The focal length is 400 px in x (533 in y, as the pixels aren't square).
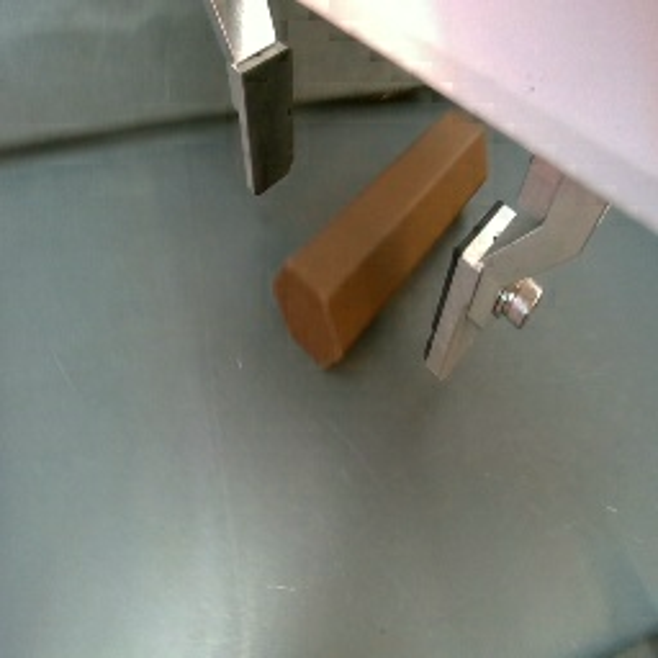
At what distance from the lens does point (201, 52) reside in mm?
199

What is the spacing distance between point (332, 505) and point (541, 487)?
67mm

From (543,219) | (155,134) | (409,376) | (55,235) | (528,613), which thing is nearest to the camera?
(543,219)

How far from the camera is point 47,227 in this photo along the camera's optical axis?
0.17m

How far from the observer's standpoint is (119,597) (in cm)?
10.9

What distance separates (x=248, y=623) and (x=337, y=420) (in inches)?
2.08

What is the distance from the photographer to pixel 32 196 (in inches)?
7.18

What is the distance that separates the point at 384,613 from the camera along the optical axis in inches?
4.32

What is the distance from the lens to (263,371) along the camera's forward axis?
144mm

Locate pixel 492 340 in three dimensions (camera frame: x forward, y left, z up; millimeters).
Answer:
(154, -66, -2)

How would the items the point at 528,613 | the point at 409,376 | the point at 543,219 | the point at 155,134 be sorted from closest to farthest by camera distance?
the point at 543,219 < the point at 528,613 < the point at 409,376 < the point at 155,134

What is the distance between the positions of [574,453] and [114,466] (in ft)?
0.49

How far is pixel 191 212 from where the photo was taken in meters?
0.18

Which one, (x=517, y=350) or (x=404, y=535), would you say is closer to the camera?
(x=404, y=535)

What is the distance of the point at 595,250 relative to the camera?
0.18 metres

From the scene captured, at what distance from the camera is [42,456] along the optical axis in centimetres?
12.7

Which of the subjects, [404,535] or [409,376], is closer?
[404,535]

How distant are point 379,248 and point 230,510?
7.9 centimetres

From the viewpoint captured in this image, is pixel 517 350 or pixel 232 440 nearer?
pixel 232 440

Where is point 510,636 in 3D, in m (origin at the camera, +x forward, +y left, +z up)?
(0.108, -0.051, -0.062)

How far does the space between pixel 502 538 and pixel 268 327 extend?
0.309 feet

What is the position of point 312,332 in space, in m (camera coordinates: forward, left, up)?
(0.137, 0.003, 0.000)

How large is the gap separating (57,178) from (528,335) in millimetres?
216
